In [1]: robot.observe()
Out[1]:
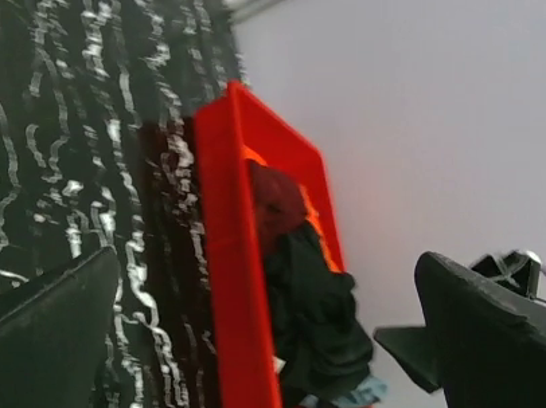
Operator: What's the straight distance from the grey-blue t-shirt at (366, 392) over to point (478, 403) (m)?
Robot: 0.644 m.
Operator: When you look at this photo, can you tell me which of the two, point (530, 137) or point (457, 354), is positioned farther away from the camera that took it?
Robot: Point (530, 137).
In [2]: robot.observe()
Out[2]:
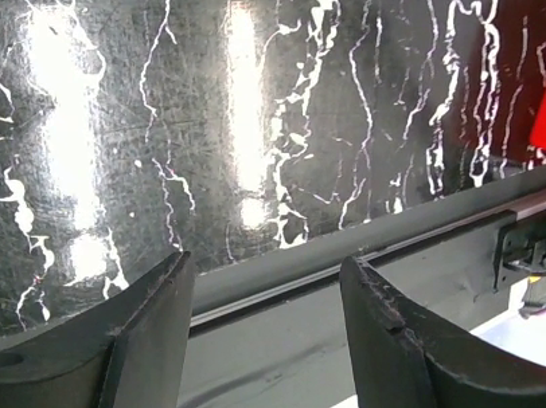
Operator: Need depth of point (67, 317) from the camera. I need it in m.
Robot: 0.296 m.
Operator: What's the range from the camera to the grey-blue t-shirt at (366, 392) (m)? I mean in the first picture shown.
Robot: 0.710 m.
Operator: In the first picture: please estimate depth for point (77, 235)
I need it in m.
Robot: 0.471 m.
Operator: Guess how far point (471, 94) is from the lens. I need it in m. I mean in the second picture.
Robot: 0.439 m.
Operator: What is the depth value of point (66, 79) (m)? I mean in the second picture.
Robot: 0.258 m.
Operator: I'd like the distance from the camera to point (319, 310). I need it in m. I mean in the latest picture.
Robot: 0.409 m.
